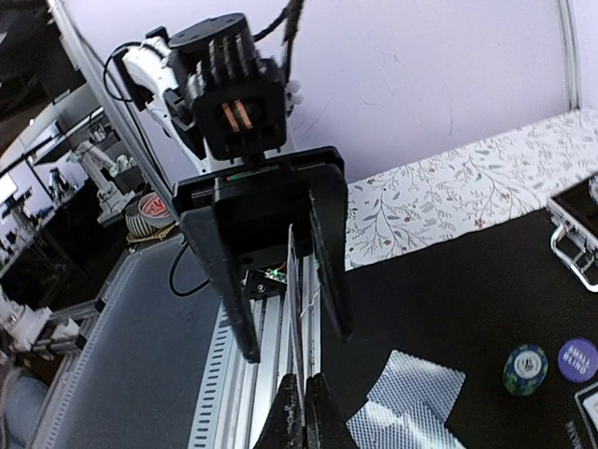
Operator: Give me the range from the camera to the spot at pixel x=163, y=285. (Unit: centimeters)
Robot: approximately 61.8 cm
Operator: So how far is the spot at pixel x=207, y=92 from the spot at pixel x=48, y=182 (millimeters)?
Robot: approximately 4311 mm
